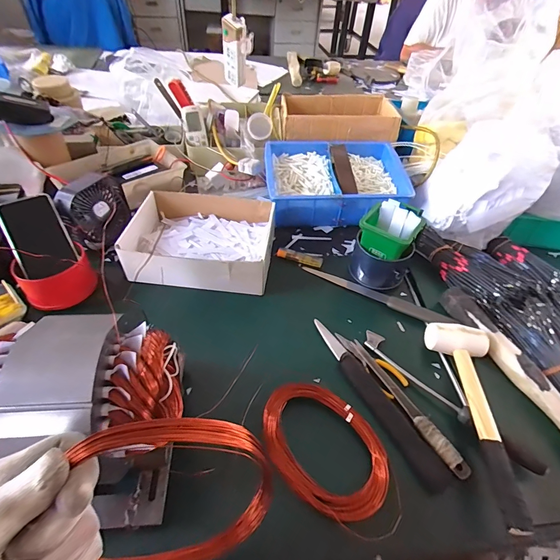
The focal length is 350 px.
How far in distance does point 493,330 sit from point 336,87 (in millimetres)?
1178

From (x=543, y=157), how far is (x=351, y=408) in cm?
50.6

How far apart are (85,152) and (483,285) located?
2.919 ft

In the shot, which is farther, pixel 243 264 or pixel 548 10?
pixel 548 10

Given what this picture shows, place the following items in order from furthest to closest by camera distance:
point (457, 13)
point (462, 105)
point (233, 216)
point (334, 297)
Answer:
point (457, 13), point (462, 105), point (233, 216), point (334, 297)

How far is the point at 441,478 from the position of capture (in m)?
0.416

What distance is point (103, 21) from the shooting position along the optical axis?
202.4 cm

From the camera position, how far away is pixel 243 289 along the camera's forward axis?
22.70 inches

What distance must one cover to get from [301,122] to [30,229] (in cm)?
58.6

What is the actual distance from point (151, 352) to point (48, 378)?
0.080 metres

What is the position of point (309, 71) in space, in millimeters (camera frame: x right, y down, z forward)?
(119, -832, 1393)

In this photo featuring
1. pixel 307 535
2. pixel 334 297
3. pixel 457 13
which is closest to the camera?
pixel 307 535

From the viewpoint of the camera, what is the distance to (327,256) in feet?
2.216

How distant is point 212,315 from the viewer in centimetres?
55.8

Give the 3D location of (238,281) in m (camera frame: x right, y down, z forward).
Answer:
(-0.068, 0.002, 0.565)

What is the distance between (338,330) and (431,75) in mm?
1085

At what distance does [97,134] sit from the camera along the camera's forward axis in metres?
0.835

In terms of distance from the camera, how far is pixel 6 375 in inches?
10.95

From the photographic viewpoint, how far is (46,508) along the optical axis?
0.635ft

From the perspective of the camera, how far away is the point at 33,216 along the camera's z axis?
1.913 feet

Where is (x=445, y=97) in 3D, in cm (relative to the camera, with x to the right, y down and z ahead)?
(37.3, -41.1, 78.6)

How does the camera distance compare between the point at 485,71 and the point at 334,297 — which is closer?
the point at 334,297

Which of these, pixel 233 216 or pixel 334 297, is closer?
pixel 334 297
